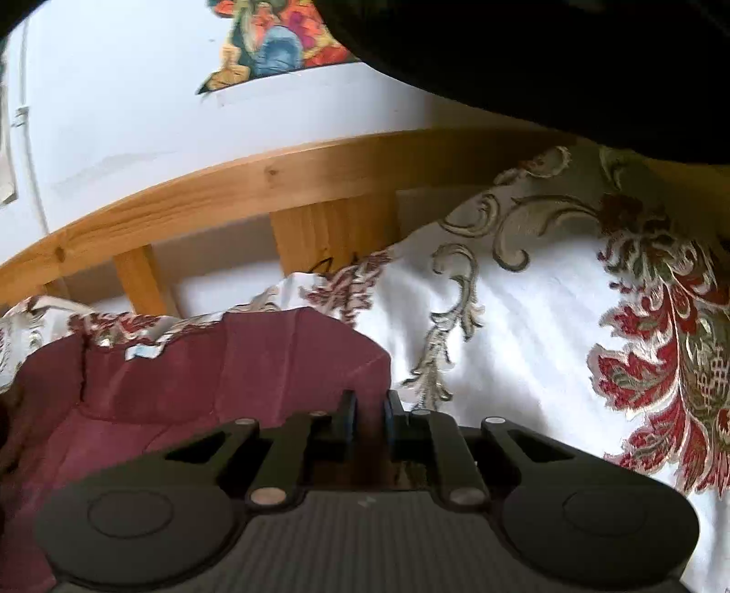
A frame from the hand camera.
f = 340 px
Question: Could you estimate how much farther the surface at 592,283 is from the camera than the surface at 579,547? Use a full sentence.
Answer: Along the optical axis, the surface at 592,283 is offset behind the surface at 579,547 by 0.116 meters.

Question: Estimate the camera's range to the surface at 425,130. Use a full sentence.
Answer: The surface at 425,130 has a depth from the camera of 0.297 meters.

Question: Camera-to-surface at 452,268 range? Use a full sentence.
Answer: Along the camera's viewing axis, the surface at 452,268 is 0.211 meters out.

